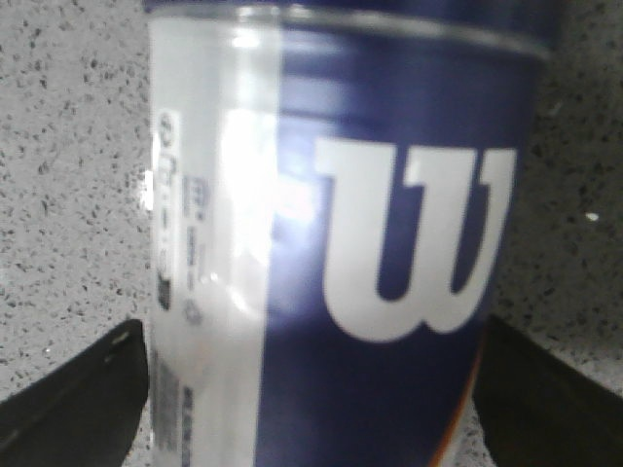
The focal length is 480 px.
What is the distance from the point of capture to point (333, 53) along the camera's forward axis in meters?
0.06

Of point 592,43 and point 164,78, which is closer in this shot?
point 164,78

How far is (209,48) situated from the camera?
0.228 ft

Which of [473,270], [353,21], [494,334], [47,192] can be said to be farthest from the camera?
[47,192]

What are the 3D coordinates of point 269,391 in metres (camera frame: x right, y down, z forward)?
(-0.006, 0.027, 0.077)

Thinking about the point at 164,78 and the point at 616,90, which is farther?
the point at 616,90

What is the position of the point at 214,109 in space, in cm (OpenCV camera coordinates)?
(-1.4, -1.7, 7.1)

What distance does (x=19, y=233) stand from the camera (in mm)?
167

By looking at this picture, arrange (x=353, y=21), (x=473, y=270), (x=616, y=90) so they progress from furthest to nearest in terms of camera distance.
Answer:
(x=616, y=90)
(x=473, y=270)
(x=353, y=21)

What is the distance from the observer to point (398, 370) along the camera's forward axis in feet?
0.26

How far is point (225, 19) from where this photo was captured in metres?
0.07

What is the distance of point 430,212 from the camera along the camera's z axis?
73 millimetres

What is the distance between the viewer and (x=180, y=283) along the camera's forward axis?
0.264 feet

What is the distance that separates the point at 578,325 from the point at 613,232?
0.095 feet

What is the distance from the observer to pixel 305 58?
6.5 centimetres

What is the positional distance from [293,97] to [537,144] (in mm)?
91

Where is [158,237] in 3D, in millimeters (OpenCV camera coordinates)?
(-27, 3, 85)

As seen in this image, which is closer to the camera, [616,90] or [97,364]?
[97,364]

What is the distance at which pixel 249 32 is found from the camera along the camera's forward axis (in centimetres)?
6.6

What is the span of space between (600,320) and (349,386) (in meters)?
0.10

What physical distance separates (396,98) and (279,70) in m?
0.02

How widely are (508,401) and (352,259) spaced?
0.05m

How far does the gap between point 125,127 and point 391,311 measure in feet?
0.37
